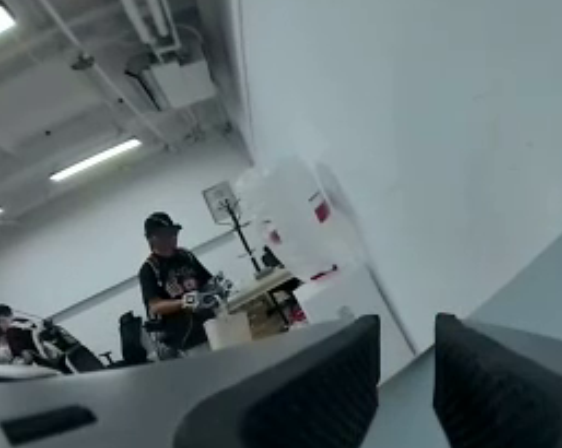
closer to camera (point 147,105 vs point 294,226)	point 294,226
